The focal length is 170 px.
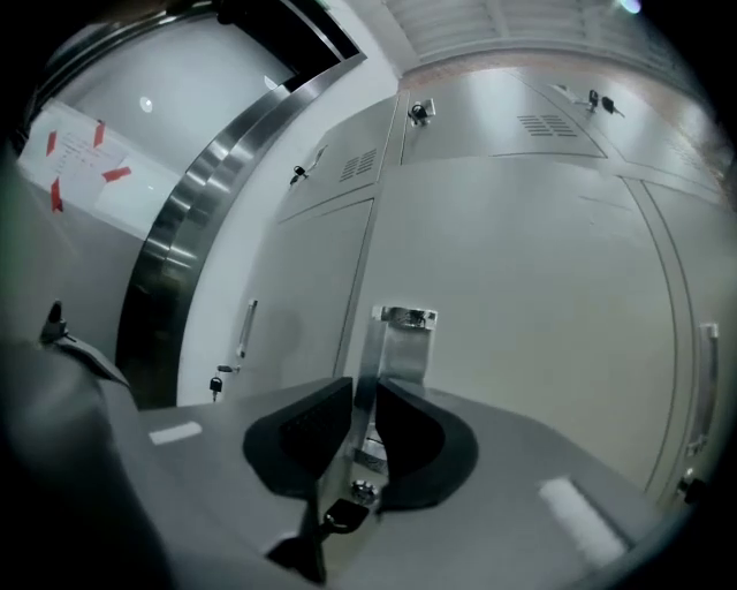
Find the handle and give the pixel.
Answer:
[403, 340]

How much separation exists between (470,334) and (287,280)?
0.240 metres

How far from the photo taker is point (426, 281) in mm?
132

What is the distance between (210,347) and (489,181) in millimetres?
514

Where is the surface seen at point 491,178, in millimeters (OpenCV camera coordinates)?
(117, -110, 129)

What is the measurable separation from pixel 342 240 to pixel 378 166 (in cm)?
13.3

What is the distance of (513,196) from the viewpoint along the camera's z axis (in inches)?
4.49

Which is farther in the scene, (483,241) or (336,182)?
(336,182)

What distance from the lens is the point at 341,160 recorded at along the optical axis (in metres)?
0.298

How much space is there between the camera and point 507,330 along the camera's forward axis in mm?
93

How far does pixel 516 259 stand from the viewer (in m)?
0.102

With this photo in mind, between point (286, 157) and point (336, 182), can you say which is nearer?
point (336, 182)

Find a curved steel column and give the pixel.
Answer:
(195, 229)

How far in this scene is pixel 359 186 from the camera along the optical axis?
9.05 inches

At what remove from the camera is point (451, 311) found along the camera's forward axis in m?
0.115

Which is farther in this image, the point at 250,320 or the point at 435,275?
the point at 250,320

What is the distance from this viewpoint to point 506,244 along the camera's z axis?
109 mm

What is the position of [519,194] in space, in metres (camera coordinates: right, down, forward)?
(0.131, -0.086, 0.111)

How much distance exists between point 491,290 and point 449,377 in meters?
0.070
